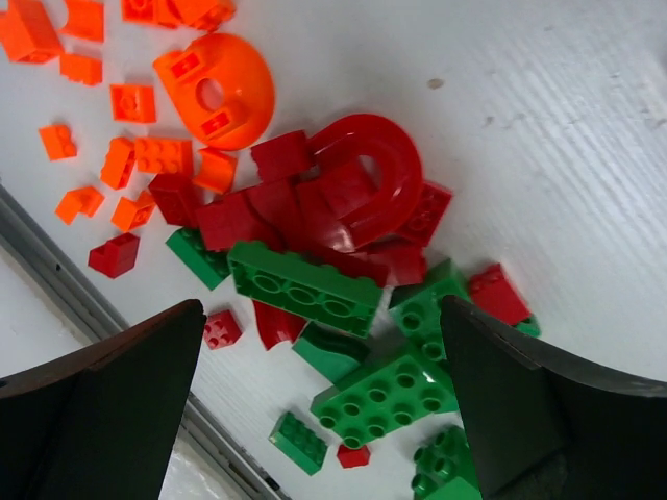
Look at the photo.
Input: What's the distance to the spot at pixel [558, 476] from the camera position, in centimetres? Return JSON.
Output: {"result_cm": 7.2}
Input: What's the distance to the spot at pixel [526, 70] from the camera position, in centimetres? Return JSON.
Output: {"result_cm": 14.7}
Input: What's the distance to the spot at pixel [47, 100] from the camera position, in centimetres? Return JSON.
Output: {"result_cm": 19.8}
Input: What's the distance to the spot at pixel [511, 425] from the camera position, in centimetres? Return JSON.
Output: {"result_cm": 9.0}
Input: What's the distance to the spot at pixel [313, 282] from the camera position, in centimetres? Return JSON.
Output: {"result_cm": 16.2}
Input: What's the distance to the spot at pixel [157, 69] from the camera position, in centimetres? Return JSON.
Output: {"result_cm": 17.3}
